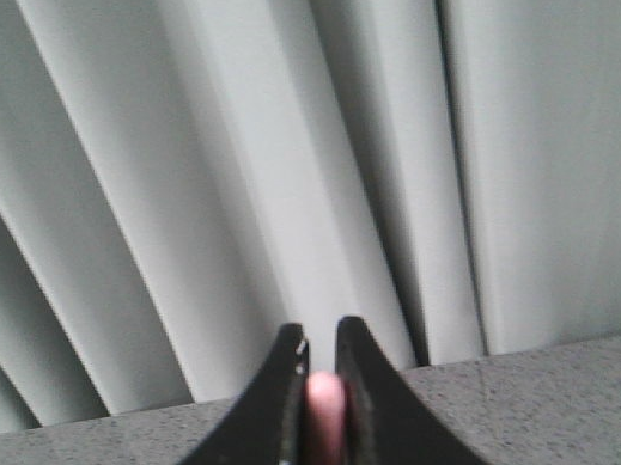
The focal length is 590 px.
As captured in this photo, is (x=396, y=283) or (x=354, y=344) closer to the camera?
(x=354, y=344)

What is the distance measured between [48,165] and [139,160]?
8.1 centimetres

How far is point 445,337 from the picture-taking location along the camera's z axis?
17.39 inches

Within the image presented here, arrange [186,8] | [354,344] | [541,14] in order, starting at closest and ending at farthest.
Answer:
[354,344] < [541,14] < [186,8]

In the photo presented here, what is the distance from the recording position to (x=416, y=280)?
44.9 centimetres

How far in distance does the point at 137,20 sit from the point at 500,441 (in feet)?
1.161

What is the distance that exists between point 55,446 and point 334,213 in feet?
0.993

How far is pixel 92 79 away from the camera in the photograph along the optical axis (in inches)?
14.90

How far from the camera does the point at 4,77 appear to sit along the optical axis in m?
0.411

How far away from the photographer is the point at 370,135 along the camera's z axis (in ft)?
1.369

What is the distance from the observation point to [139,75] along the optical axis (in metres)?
0.394

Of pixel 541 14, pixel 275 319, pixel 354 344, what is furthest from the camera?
pixel 275 319

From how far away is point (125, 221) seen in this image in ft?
1.367

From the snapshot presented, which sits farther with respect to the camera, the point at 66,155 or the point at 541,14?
the point at 66,155

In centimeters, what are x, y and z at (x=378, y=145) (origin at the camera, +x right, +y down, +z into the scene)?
(4.8, -6.2, 41.4)

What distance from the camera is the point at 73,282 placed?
47.1cm

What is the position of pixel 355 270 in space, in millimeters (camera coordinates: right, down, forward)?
(33, 27, 425)

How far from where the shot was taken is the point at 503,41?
345 mm

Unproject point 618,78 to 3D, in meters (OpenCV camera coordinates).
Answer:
(0.202, -0.102, 0.384)

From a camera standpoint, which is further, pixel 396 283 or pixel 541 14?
pixel 396 283

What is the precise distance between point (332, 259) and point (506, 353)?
147mm

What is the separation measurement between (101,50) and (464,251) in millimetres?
278

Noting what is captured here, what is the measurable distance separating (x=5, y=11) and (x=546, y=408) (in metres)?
0.443
